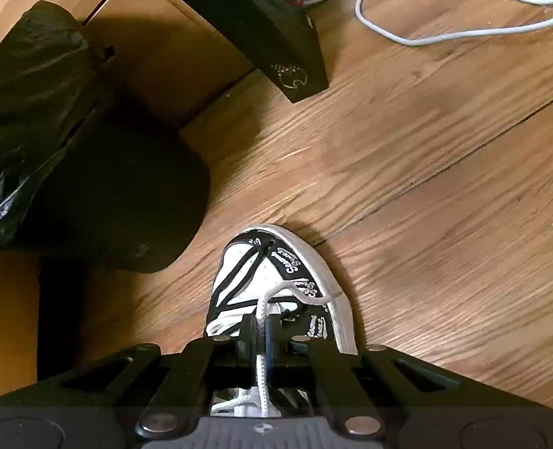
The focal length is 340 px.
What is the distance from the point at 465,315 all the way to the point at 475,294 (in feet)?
0.054

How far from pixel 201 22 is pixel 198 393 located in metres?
0.464

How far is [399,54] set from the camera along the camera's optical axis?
0.333 m

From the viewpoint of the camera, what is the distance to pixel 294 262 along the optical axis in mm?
257

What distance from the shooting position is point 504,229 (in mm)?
213

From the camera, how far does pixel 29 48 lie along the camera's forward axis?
0.194m

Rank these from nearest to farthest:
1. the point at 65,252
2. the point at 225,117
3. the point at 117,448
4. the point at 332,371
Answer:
the point at 117,448
the point at 332,371
the point at 65,252
the point at 225,117

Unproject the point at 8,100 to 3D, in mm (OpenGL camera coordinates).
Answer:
(-200, 98, -186)

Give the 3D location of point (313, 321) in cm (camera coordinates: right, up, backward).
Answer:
(2.6, -6.7, -22.9)

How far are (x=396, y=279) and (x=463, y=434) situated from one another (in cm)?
21.4

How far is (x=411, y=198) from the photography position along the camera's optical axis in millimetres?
269

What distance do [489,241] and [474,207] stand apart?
0.102 ft

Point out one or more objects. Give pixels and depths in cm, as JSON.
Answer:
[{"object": "black gift bag", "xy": [260, 10], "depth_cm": 28.0}, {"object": "black bin bag", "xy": [20, 120], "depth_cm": 19.8}]

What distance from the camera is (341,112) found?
349 millimetres

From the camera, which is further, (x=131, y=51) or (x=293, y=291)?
(x=131, y=51)

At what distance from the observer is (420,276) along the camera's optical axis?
0.240m

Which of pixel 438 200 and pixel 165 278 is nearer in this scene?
pixel 438 200

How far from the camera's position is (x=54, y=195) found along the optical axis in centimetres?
25.3
